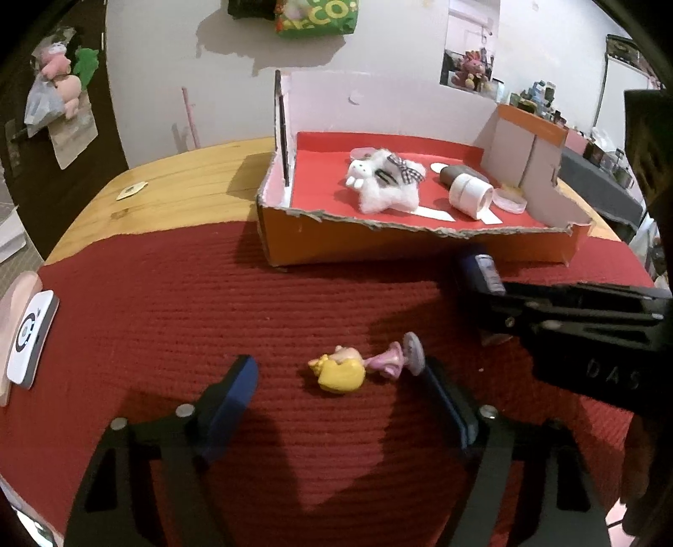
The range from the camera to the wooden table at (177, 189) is 24.9 cm.
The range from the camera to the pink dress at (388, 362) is 10.5 cm.
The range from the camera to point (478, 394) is 10.7 cm.
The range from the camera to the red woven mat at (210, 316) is 13.4 cm.
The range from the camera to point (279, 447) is 9.3 cm.
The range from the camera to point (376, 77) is 22.1 cm.
